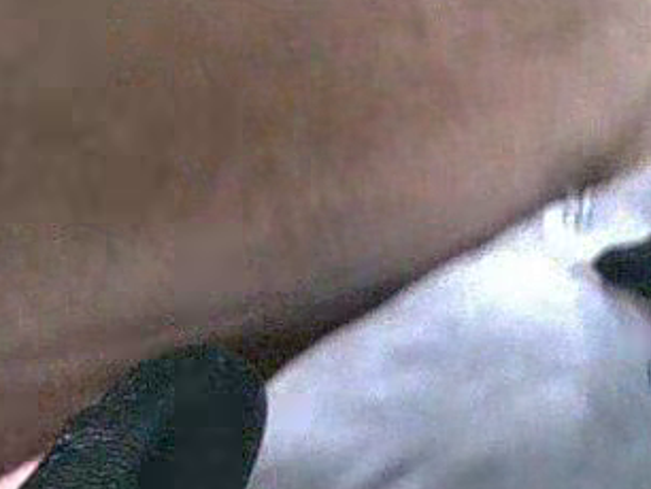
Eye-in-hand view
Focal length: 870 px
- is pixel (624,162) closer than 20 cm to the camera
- no
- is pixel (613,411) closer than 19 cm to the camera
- no
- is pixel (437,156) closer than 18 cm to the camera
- no
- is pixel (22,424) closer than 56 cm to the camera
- yes
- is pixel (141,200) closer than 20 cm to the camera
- no
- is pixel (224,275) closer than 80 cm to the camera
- yes
